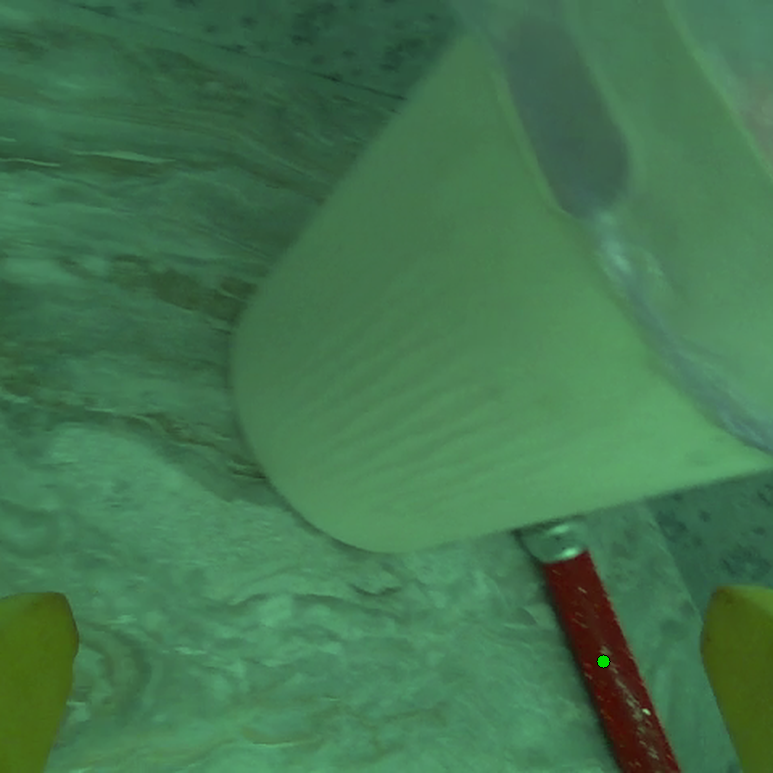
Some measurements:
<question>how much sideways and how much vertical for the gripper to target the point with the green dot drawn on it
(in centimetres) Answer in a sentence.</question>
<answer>You'd go 16.3 cm right and 31.0 cm down.</answer>
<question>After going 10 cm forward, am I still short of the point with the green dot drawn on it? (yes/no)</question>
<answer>Yes</answer>
